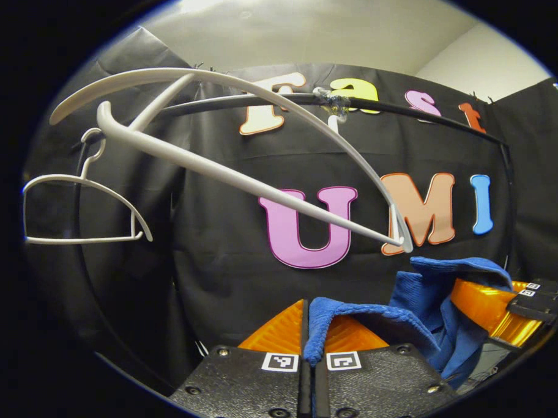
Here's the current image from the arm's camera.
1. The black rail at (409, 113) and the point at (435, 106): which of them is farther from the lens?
The point at (435, 106) is farther.
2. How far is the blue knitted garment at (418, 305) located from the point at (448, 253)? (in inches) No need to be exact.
Around 24in, point to point.
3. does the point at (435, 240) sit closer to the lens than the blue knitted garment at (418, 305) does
No.
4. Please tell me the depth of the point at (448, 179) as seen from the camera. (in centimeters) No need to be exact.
Around 50cm.
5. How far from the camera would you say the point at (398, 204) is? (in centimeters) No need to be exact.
The camera is 53cm from the point at (398, 204).
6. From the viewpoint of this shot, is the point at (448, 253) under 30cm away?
No.
